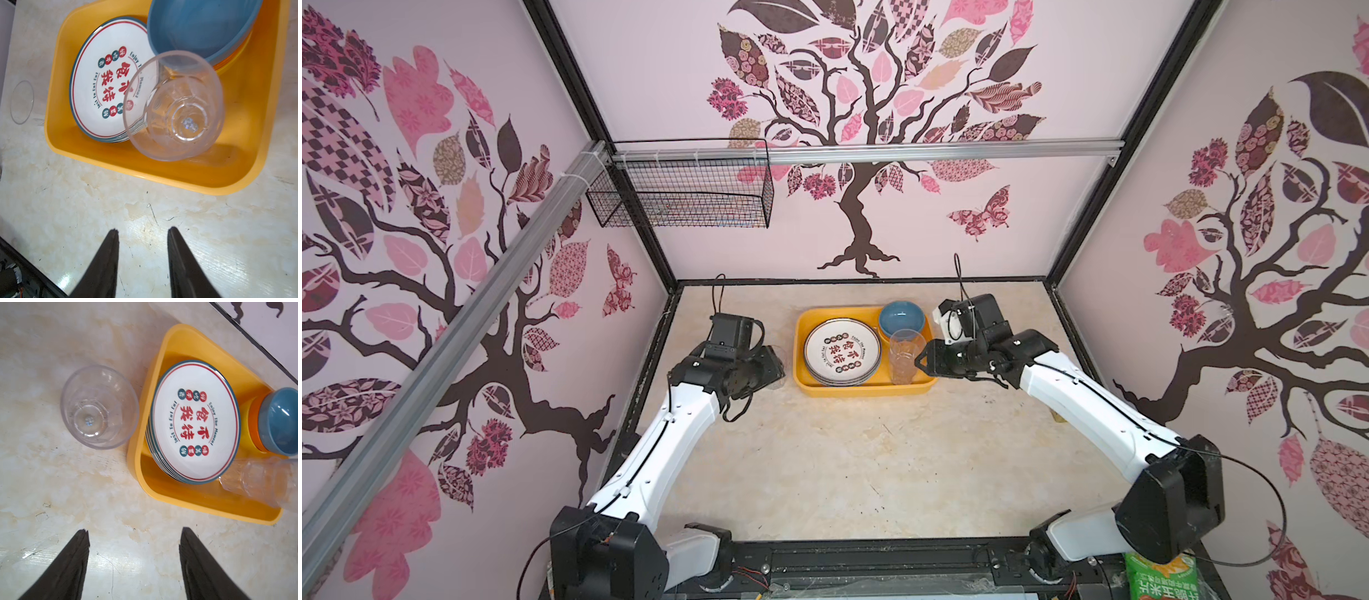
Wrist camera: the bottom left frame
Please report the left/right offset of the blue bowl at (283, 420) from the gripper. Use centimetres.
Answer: It's 31.2 centimetres right.
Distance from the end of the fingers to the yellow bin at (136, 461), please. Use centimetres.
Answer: That's about 11.8 centimetres.
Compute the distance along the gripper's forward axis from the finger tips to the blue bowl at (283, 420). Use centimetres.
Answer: 25.7 centimetres or so.
